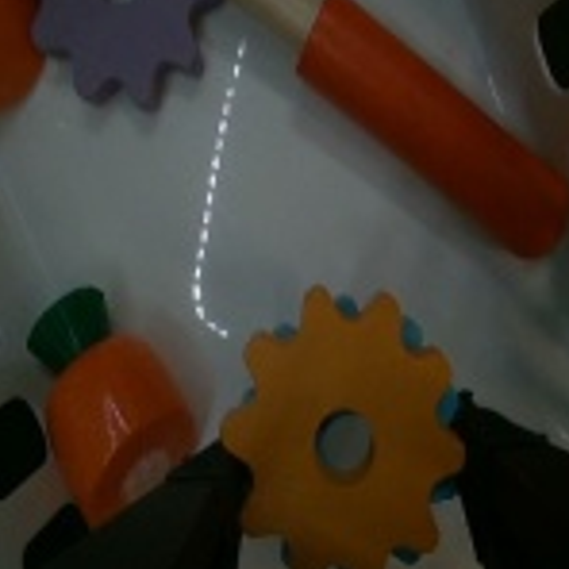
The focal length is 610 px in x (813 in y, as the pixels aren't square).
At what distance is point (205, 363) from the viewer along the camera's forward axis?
19.3 centimetres

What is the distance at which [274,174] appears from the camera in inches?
7.31

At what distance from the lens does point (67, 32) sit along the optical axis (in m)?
0.18

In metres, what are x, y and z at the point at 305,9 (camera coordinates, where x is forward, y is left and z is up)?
(0.166, -0.006, 0.055)

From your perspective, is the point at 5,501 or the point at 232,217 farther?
the point at 232,217

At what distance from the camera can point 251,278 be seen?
0.19m

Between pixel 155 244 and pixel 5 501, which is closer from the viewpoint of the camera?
pixel 5 501

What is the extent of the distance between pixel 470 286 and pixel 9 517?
0.14m

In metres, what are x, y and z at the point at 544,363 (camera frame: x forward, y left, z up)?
(0.183, -0.082, -0.019)

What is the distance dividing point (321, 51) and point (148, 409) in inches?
3.38

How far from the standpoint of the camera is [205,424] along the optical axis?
0.639ft

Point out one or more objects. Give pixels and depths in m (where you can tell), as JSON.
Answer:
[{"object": "orange gear", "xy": [344, 440]}, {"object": "toy carrot", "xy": [98, 420], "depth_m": 0.163}]

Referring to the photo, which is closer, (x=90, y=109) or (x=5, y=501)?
(x=5, y=501)

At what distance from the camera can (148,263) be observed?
19.2 cm

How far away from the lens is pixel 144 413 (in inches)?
6.47

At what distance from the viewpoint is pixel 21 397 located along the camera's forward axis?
173 millimetres

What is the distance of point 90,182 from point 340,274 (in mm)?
79

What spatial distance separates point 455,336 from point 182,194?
0.297 ft
